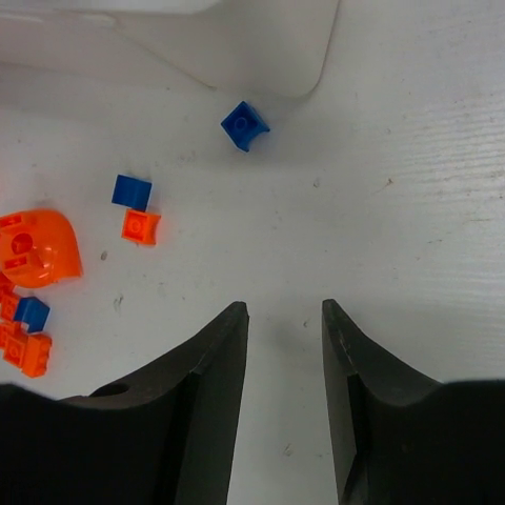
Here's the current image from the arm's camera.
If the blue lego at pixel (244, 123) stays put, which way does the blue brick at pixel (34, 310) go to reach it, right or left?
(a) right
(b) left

a

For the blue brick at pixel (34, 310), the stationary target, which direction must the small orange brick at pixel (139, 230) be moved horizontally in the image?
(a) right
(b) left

b

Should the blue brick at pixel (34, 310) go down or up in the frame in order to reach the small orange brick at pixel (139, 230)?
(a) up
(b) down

a

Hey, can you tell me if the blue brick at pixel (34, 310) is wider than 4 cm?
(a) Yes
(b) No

b

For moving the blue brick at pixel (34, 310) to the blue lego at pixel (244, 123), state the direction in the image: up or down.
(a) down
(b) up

b

